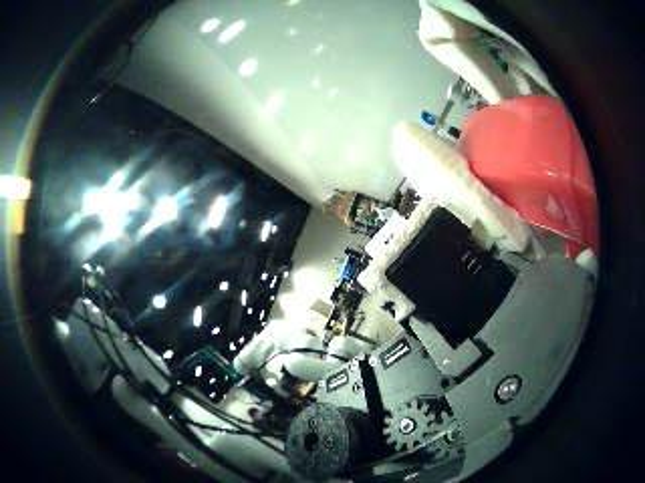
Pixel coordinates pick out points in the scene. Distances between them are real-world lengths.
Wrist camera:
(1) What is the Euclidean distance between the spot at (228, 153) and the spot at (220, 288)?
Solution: The Euclidean distance from the spot at (228, 153) to the spot at (220, 288) measures 343.4 cm.
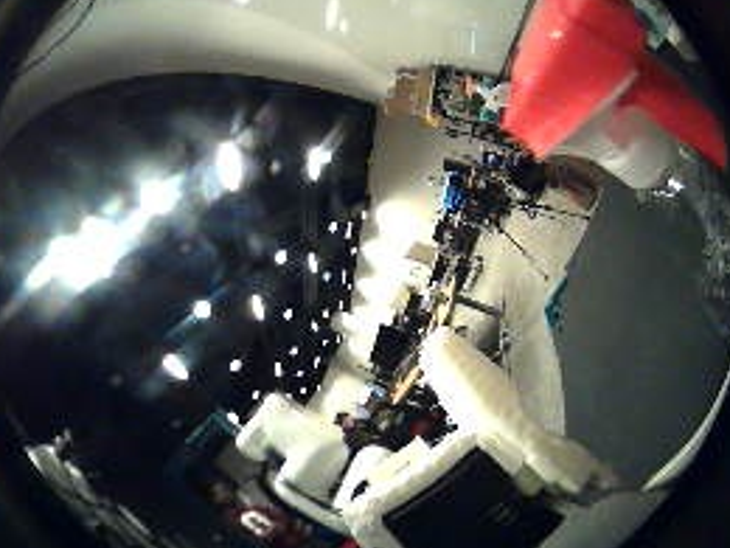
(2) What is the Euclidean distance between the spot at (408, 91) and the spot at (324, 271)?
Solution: The Euclidean distance from the spot at (408, 91) to the spot at (324, 271) measures 513.1 cm.
